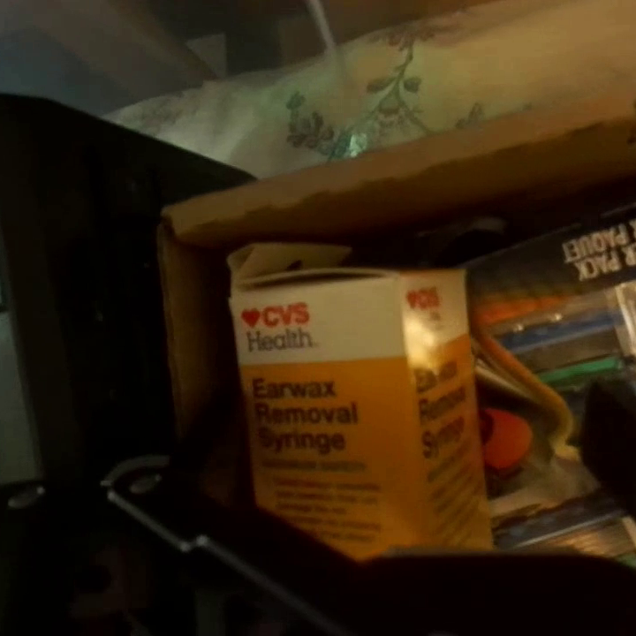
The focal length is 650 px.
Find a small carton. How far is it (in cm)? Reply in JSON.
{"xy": [352, 334], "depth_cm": 13.1}
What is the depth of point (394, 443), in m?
0.130
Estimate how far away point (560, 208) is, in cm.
15.1
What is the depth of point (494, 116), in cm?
21.3
